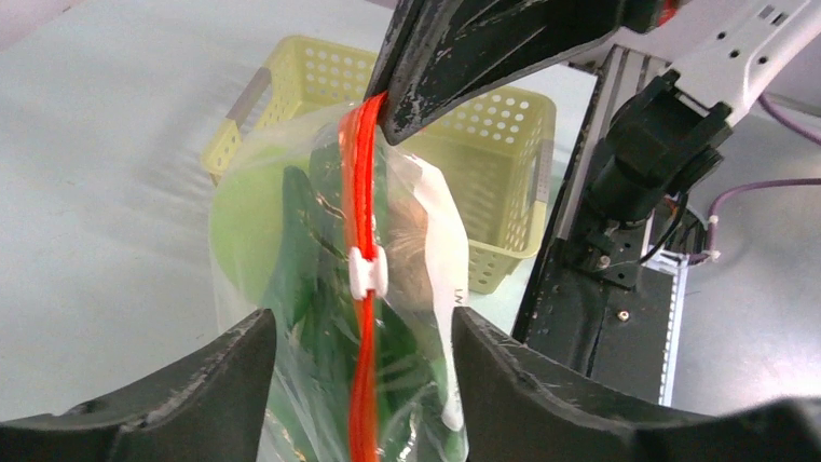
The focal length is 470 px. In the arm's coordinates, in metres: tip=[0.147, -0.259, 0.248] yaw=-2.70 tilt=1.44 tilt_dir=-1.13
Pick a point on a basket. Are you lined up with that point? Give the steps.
Basket: at (489, 140)
Going straight down, the gripper lands at: (361, 319)
Error right in the picture ≈ 0.152 m
Error up in the picture ≈ 0.336 m
Picture right, in the arm's axes = (cos(yaw), sin(yaw)) = (cos(-2.70), sin(-2.70)) = (-0.904, -0.427)
Picture up, in the arm's axes = (-sin(yaw), cos(yaw)) = (0.427, -0.904)
Move = error right * picture right + error up * picture up = 0.152 * (-0.904, -0.427) + 0.336 * (0.427, -0.904) = (0.006, -0.369) m
Target = tip + move = (0.147, -0.259) + (0.006, -0.369) = (0.153, -0.628) m
Distance to move = sqrt(0.006^2 + (-0.369)^2) = 0.369 m
Lined up (within 0.02 m)? 0.369 >= 0.02, so no
